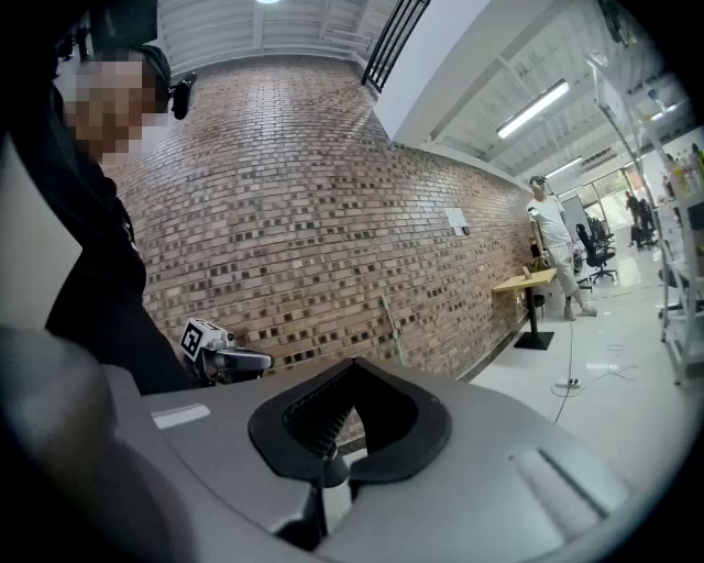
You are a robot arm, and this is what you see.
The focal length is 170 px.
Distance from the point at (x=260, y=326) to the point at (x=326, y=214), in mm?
Somewhere around 815 mm.

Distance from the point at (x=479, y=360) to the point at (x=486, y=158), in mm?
Somewhere around 3383 mm.

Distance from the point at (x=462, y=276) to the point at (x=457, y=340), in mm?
Somewhere around 580 mm.

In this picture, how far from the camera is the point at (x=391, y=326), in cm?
I'd estimate 108.9 cm.

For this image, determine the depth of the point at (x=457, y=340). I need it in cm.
It's 125.1 cm away.

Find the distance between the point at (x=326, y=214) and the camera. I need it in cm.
Its depth is about 108.4 cm.

